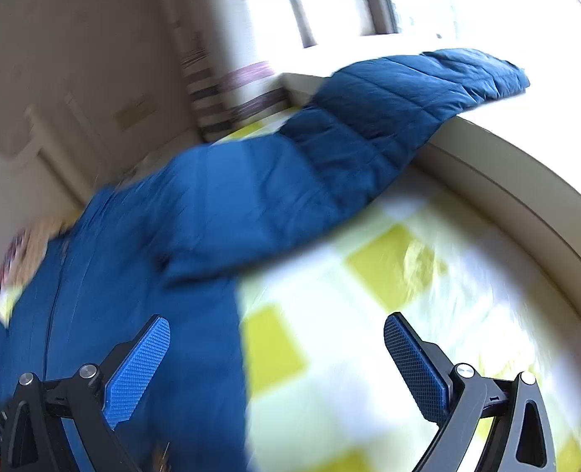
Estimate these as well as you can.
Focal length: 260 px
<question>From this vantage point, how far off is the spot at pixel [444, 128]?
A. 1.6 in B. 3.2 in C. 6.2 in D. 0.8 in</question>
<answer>C.</answer>
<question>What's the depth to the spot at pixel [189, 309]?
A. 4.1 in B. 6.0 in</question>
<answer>B.</answer>
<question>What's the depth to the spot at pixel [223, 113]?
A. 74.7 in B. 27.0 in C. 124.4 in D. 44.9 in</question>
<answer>B.</answer>
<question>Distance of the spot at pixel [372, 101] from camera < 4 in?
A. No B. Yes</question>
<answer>A.</answer>
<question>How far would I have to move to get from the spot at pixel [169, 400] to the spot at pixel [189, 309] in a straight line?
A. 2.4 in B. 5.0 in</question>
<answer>A.</answer>
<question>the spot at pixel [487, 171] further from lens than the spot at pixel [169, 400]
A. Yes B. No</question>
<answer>A.</answer>
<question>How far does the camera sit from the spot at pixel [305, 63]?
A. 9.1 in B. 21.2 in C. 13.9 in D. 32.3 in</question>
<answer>C.</answer>
